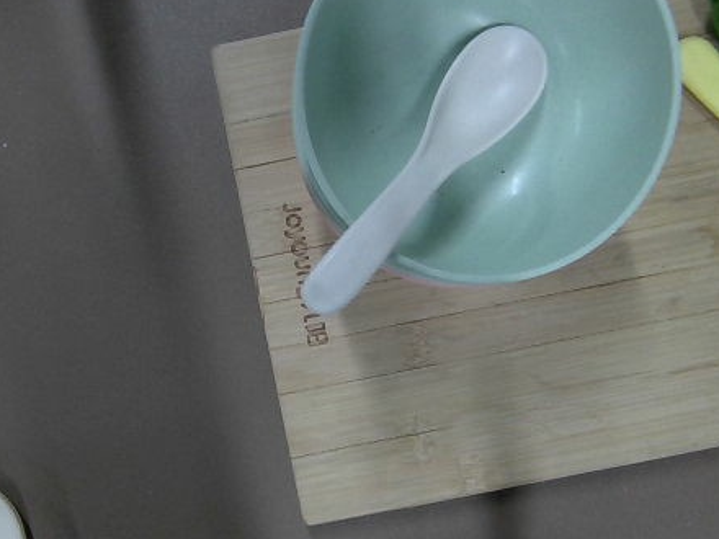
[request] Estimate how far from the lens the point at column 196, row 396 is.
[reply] About 36.6 cm from the camera.
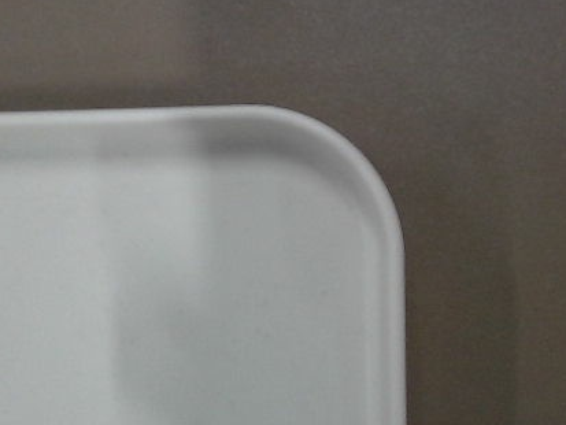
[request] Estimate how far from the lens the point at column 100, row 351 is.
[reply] About 16.0 cm from the camera.
